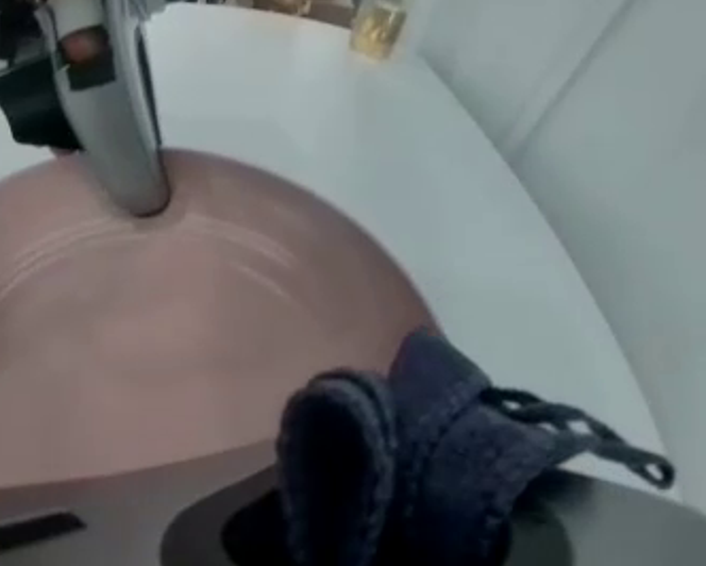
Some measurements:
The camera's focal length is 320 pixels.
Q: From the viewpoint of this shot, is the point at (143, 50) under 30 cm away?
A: Yes
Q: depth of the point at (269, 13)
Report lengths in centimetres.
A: 41 cm
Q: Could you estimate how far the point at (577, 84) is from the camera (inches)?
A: 11 in
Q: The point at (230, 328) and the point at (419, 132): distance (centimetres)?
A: 28 cm
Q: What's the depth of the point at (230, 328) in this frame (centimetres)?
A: 15 cm
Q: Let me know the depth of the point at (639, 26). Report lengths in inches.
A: 8 in
